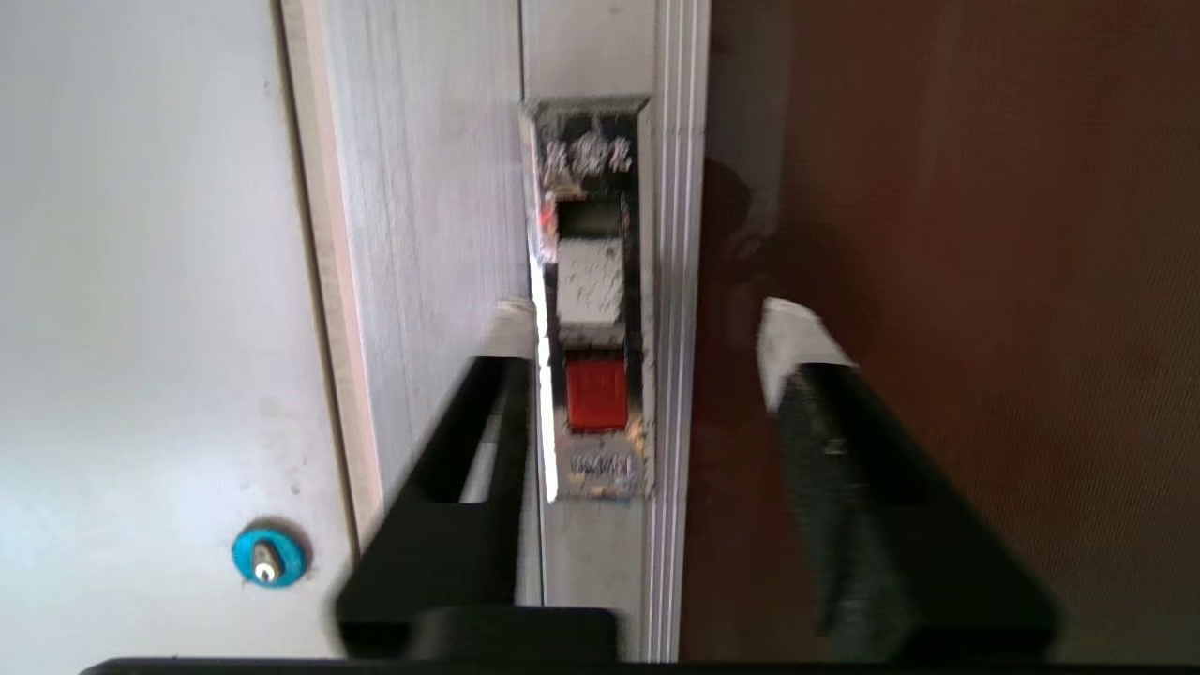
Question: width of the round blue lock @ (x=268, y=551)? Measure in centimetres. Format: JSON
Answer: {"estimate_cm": 5.2}

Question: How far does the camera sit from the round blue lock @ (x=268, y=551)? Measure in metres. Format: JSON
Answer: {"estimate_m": 0.408}

